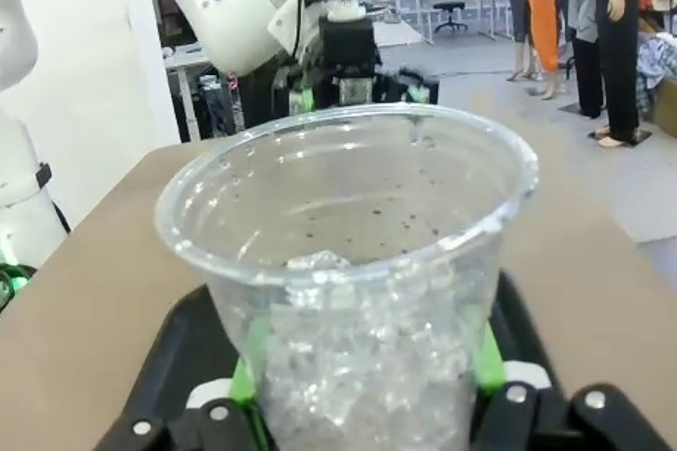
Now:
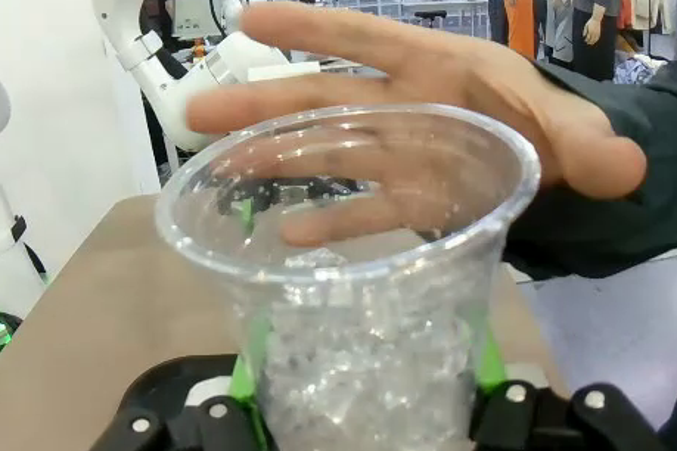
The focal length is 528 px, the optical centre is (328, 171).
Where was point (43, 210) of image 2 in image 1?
[66, 192]
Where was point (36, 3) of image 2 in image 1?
out of view
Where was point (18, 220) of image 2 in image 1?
[43, 166]
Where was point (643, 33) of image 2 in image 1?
[664, 14]
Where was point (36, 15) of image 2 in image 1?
out of view
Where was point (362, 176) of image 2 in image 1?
moved
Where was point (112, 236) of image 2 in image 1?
[146, 178]
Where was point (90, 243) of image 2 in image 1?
[122, 186]
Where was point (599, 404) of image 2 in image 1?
on the gripper
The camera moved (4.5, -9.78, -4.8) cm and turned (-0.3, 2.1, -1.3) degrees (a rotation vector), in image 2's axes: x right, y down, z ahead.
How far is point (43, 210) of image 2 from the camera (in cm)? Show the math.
Same point in image 1: (66, 192)
Lens distortion: too large to triangulate
Estimated depth ≈ 178.3 cm
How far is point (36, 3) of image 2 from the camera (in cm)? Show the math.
Same point in image 1: out of view, so can't triangulate
Estimated depth ≈ 151.1 cm
